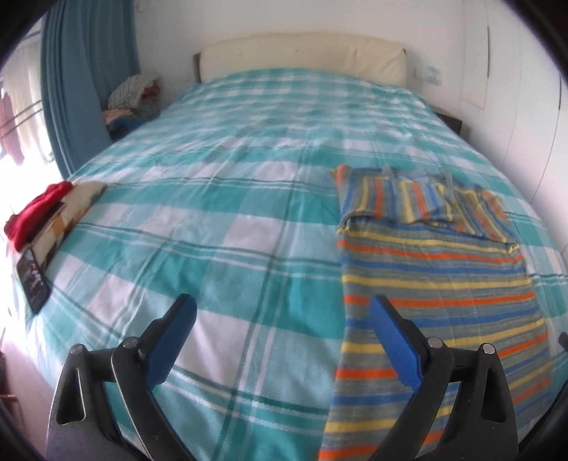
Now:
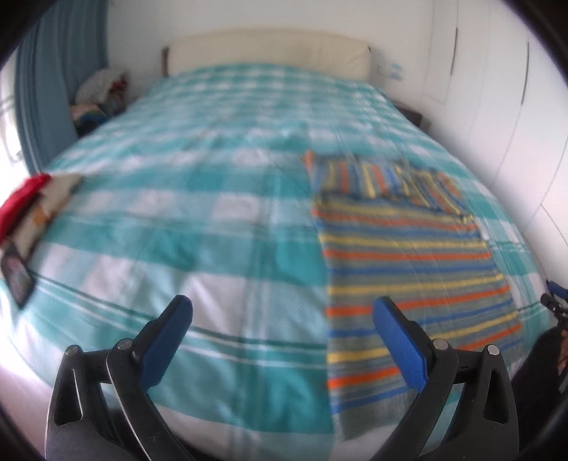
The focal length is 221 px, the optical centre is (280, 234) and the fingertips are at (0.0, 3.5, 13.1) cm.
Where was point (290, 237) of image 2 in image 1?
[307, 273]
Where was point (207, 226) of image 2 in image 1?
[217, 252]
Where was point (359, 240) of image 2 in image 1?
[389, 279]
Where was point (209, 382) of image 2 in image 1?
[192, 428]
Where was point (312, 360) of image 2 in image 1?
[309, 425]
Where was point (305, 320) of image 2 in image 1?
[309, 380]
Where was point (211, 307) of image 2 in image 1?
[206, 352]
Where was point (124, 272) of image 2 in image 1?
[126, 296]
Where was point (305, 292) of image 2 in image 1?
[316, 346]
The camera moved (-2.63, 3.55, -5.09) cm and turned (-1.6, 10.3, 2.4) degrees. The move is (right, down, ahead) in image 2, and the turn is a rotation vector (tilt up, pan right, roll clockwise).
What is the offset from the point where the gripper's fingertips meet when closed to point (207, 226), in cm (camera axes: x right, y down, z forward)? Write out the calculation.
Match in image 1: (217, 252)
Lens distortion: small
With the camera's turn undone = (217, 252) rotated by (1.6, -10.3, -2.4) degrees = (172, 251)
Disparity in x = 172 - 207 = -35 px
Pixels from centre = 172 - 280 = -108 px
Depth = (focal length * move right - pixels from centre * move ahead) / disparity = (221 * (-2.63) - (-108) * (-5.09)) / (-35) = (-581.23 - 549.72) / (-35) = -1130.95 / (-35) = 32.3 cm
Right of the camera ~ -11.1 cm
Down from the camera ~ -1.3 cm
From the fingertips = (right, down, depth) - fingertips = (-11.1, -1.3, 32.3) - (0.0, 3.5, 13.1) = (-11.1, -4.8, 19.2) cm
Between the fingers? no
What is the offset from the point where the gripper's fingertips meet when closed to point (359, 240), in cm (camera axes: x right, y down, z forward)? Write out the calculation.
Match in image 1: (389, 279)
Lens distortion: too large to triangulate
Estimated depth ~ 31.1 cm
Right of the camera ~ 11.6 cm
Down from the camera ~ 0.8 cm
From the fingertips = (right, down, depth) - fingertips = (11.6, 0.8, 31.1) - (0.0, 3.5, 13.1) = (11.6, -2.7, 18.0) cm
Between the fingers? no
